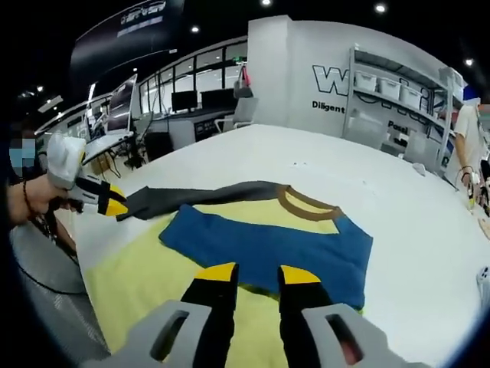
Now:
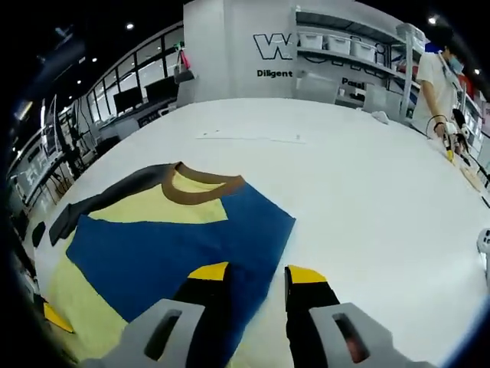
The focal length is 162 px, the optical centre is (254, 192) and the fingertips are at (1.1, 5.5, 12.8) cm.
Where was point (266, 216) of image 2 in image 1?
[358, 238]
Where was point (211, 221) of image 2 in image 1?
[329, 233]
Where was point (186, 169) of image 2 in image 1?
[295, 192]
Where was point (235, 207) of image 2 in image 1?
[343, 227]
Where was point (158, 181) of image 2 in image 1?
[274, 196]
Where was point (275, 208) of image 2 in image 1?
[362, 233]
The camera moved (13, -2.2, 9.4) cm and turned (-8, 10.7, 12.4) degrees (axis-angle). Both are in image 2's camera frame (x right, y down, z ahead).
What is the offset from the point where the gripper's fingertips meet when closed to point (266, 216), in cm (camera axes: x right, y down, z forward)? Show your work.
Match in image 1: (358, 238)
Lens distortion: too large to triangulate
Estimated depth ≈ 17.0 cm
Right of the camera = (x − centre x) × depth ÷ focal length = (266 − 254) × 17.0 ÷ 162 = 1.3 cm
Down from the camera = (y − centre y) × depth ÷ focal length = (216 − 192) × 17.0 ÷ 162 = 2.5 cm
Offset = (right, down, depth) − fingertips = (1.3, 2.5, 17.0) − (1.1, 5.5, 12.8) = (0.2, -3.0, 4.2) cm
Between the fingers? no
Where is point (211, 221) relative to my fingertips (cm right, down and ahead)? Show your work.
Match in image 1: (329, 233)
Lens distortion: too large to triangulate
Estimated depth ≈ 17.0 cm
Right of the camera ≈ -4.7 cm
Down from the camera ≈ 3.2 cm
Offset = (right, down, depth) − fingertips = (-4.7, 3.2, 17.0) − (1.1, 5.5, 12.8) = (-5.8, -2.3, 4.2) cm
Between the fingers? no
